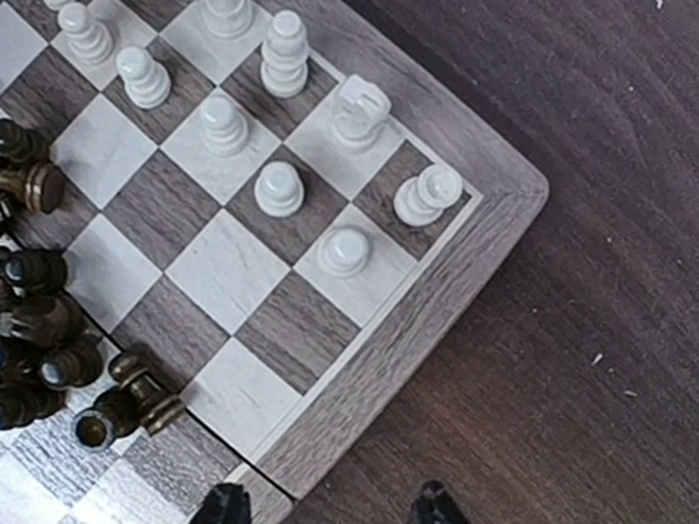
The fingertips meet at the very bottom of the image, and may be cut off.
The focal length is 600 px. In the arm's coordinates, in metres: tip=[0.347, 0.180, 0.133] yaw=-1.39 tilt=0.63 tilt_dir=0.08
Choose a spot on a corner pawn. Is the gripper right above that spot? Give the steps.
Corner pawn: at (226, 129)
Going straight down, the gripper lands at: (306, 419)
Offset right in the picture ≈ -0.026 m
Offset up in the picture ≈ 0.093 m
Picture right, in the arm's axes = (cos(yaw), sin(yaw)) = (cos(-1.39), sin(-1.39)) = (0.180, -0.984)
Picture up, in the arm's axes = (-sin(yaw), cos(yaw)) = (0.984, 0.180)
Move = offset right × picture right + offset up × picture up = -0.026 × (0.180, -0.984) + 0.093 × (0.984, 0.180) = (0.087, 0.042) m
Target = tip + move = (0.347, 0.180) + (0.087, 0.042) = (0.434, 0.222) m
Distance to move = √(0.087² + 0.042²) = 0.097 m
Lined up (within 0.02 m)? 0.097 ≥ 0.02, so no
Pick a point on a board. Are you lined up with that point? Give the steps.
Board: at (285, 355)
Going straight down, the gripper lands at: (306, 419)
Offset right in the picture ≈ -0.007 m
Offset up in the picture ≈ 0.022 m
Picture right, in the arm's axes = (cos(yaw), sin(yaw)) = (cos(-1.39), sin(-1.39)) = (0.180, -0.984)
Picture up, in the arm's axes = (-sin(yaw), cos(yaw)) = (0.984, 0.180)
Move = offset right × picture right + offset up × picture up = -0.007 × (0.180, -0.984) + 0.022 × (0.984, 0.180) = (0.020, 0.011) m
Target = tip + move = (0.347, 0.180) + (0.020, 0.011) = (0.367, 0.191) m
Distance to move = √(0.020² + 0.011²) = 0.023 m
Lined up (within 0.02 m)? 0.023 ≥ 0.02, so no
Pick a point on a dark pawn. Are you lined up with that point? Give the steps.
Dark pawn: at (18, 143)
Going straight down, the gripper lands at: (306, 419)
Offset right in the picture ≈ -0.092 m
Offset up in the picture ≈ 0.086 m
Picture right, in the arm's axes = (cos(yaw), sin(yaw)) = (cos(-1.39), sin(-1.39)) = (0.180, -0.984)
Picture up, in the arm's axes = (-sin(yaw), cos(yaw)) = (0.984, 0.180)
Move = offset right × picture right + offset up × picture up = -0.092 × (0.180, -0.984) + 0.086 × (0.984, 0.180) = (0.068, 0.106) m
Target = tip + move = (0.347, 0.180) + (0.068, 0.106) = (0.415, 0.286) m
Distance to move = √(0.068² + 0.106²) = 0.126 m
Lined up (within 0.02 m)? 0.126 ≥ 0.02, so no
